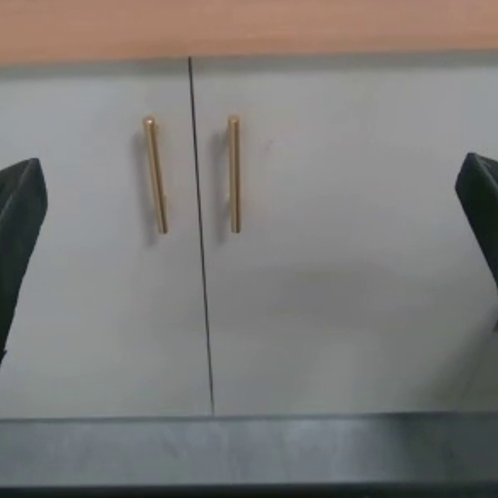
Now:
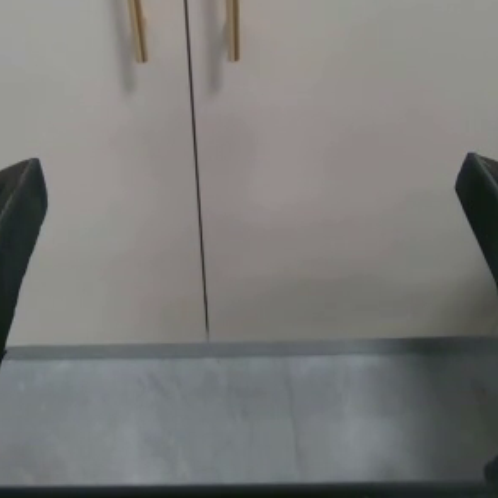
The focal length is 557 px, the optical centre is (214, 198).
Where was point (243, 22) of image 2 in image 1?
[244, 200]
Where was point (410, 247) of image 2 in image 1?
[384, 346]
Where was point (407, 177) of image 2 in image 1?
[379, 299]
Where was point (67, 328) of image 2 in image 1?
[92, 404]
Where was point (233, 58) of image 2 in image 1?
[236, 230]
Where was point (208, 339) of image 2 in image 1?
[212, 410]
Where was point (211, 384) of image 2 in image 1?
[216, 447]
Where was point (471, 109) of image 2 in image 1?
[430, 254]
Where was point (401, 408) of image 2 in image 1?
[380, 469]
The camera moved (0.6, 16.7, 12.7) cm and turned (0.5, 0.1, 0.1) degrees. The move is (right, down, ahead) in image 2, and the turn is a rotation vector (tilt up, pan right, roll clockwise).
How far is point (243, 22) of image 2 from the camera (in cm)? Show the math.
Same point in image 1: (244, 200)
Lens distortion: small
Without the rotation = (244, 200) rotated by (-0.5, -0.1, -0.1) degrees = (243, 205)
Parallax in y = 205 - 22 = 183 px
Pixels from centre = 205 - 198 = 7 px
Depth = (focal length * move down - pixels from centre * move ahead) / parallax = (557 * 16.7 - 7 * 12.7) / 183 = (9301.9 - 88.9) / 183 = 9213 / 183 = 50.3 cm
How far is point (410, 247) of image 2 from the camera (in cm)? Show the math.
Same point in image 1: (384, 346)
Lens distortion: small
Without the rotation = (384, 346) rotated by (-0.5, -0.1, -0.1) degrees = (384, 351)
Parallax in y = 351 - 247 = 104 px
Pixels from centre = 351 - 198 = 153 px
Depth = (focal length * move down - pixels from centre * move ahead) / parallax = (557 * 16.7 - 153 * 12.7) / 104 = (9301.9 - 1943.1) / 104 = 7358.8 / 104 = 70.8 cm
